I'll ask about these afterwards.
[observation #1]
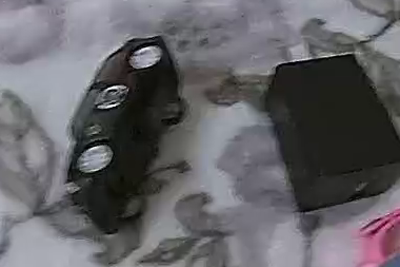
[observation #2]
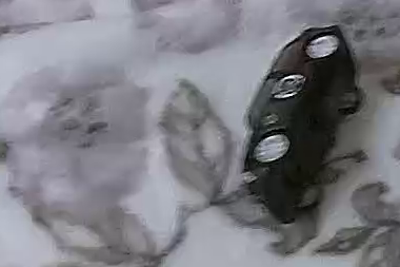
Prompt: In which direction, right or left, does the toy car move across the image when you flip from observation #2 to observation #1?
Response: left

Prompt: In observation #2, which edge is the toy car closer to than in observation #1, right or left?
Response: right

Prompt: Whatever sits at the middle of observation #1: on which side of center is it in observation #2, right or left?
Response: right

